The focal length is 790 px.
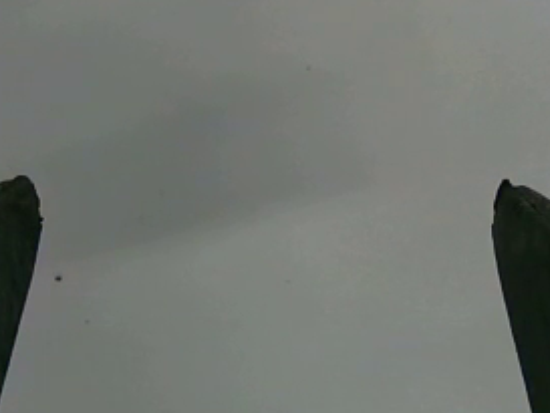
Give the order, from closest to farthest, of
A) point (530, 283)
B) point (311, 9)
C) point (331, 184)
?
point (530, 283) → point (311, 9) → point (331, 184)

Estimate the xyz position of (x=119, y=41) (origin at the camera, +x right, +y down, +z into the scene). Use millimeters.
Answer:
(-56, -60, 282)

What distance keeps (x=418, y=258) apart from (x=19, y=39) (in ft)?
0.562

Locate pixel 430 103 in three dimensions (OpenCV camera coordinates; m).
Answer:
(0.056, -0.037, 0.281)

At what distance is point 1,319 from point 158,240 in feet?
0.600

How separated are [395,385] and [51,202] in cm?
16.0

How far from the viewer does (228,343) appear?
33.8 cm

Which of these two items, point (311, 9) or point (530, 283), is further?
point (311, 9)

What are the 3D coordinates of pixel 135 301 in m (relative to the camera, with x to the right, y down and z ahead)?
(-0.057, 0.038, 0.333)

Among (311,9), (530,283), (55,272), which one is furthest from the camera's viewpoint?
(55,272)

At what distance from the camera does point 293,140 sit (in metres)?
0.293

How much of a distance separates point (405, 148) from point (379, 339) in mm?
85

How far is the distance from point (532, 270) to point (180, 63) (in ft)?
0.608

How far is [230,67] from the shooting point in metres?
0.282

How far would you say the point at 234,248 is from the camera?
317 millimetres

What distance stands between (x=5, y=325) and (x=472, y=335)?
0.226 metres

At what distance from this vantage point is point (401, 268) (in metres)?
0.313

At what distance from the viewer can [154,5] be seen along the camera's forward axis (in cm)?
27.4

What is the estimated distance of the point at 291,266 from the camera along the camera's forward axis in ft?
1.043

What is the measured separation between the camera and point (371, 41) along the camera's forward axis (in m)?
0.272

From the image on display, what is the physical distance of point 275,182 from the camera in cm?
30.2
